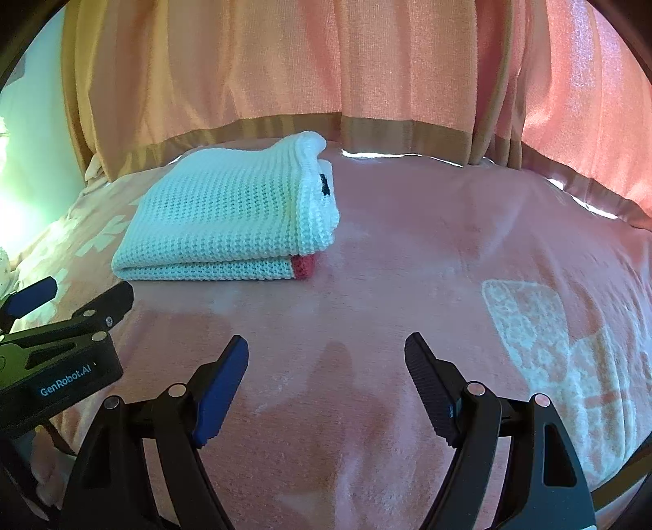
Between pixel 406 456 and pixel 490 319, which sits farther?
pixel 490 319

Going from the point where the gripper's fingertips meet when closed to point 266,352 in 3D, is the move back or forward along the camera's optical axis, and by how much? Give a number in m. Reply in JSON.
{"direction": "forward", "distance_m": 0.028}

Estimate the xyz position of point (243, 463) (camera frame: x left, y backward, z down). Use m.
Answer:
(0.047, -0.104, 0.106)

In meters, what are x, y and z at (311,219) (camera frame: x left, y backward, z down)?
(0.012, -0.169, -0.036)

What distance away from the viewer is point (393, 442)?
11.3cm

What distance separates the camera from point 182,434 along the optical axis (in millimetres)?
49

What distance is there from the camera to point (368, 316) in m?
0.176

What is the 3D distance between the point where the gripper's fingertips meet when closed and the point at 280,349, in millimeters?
47

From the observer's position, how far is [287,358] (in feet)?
0.508

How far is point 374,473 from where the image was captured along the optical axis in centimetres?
10.0

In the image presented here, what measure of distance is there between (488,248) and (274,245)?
21.4 cm

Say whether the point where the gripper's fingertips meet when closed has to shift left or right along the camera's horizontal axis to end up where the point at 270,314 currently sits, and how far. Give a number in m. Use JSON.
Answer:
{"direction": "left", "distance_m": 0.044}

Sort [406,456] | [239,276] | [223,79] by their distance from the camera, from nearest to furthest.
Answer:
[406,456] < [239,276] < [223,79]

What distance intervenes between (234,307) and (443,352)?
0.157 meters

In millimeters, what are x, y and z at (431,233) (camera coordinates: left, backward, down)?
(-108, -246, -40)

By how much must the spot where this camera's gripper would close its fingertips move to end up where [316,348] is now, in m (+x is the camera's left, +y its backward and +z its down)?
(0.009, -0.031, 0.014)

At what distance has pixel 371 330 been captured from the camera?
16.8 centimetres

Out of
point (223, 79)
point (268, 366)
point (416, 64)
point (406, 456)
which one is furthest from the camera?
point (223, 79)

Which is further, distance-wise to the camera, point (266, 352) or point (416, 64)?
point (416, 64)

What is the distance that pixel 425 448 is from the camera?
4.23 inches

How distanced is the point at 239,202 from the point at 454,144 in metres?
0.407

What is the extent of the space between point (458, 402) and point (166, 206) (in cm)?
26.4

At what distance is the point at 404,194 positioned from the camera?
1.009 ft

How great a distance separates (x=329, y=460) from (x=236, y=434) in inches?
2.16

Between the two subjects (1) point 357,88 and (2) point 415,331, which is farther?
(1) point 357,88

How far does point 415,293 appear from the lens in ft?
0.624

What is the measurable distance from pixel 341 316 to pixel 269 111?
0.471 metres
